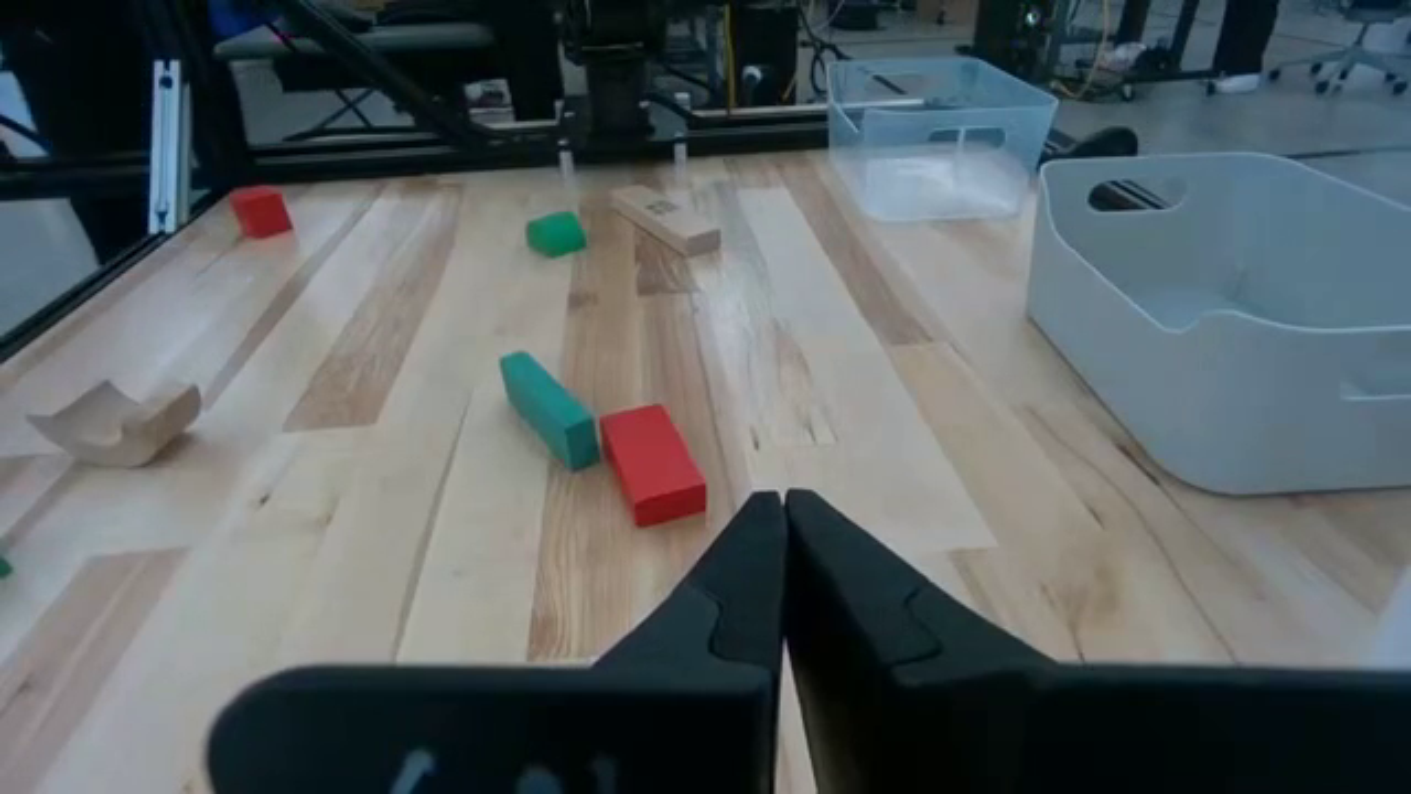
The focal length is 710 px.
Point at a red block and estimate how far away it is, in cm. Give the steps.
Position in the image: (644, 448)
Edge pixels: (620, 479), (686, 449)
Size in the image = √((686 − 620)² + (479 − 449)²) = 72 px
Real size ≈ 3.1 cm
Distance = focal length × real size / size in the image = 710 × 3.1 / 72 = 30.6 cm
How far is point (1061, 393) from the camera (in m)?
0.355
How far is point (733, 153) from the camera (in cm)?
70.1
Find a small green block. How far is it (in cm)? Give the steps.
Position in the image: (556, 239)
Edge pixels: (527, 243), (580, 228)
Size in the image = √((580 − 527)² + (243 − 228)²) = 55 px
Real size ≈ 4.0 cm
Distance = focal length × real size / size in the image = 710 × 4.0 / 55 = 51.6 cm
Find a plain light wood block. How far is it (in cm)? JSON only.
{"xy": [111, 428], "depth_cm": 31.9}
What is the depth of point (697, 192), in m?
0.609
